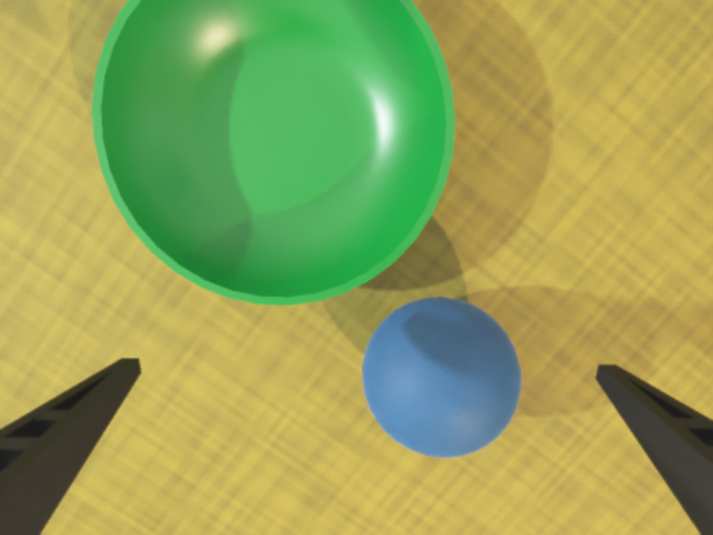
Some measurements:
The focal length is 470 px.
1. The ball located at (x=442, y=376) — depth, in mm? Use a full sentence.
From the lens, the ball located at (x=442, y=376) is about 144 millimetres away.
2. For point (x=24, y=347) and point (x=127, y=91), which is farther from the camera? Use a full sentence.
Looking at point (x=24, y=347) and point (x=127, y=91), the one further back is point (x=24, y=347).
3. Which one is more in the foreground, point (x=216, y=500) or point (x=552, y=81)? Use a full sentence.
Between point (x=216, y=500) and point (x=552, y=81), the lens is nearest to point (x=552, y=81).
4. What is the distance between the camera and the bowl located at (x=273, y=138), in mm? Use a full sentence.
The bowl located at (x=273, y=138) lies at roughly 180 millimetres from the camera.
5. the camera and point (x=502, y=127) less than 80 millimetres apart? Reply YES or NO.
NO
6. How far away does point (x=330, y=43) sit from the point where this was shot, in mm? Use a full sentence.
Point (x=330, y=43) sits 171 millimetres from the camera.
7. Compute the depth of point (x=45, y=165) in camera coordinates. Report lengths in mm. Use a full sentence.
In this image, the depth of point (x=45, y=165) is roughly 184 millimetres.
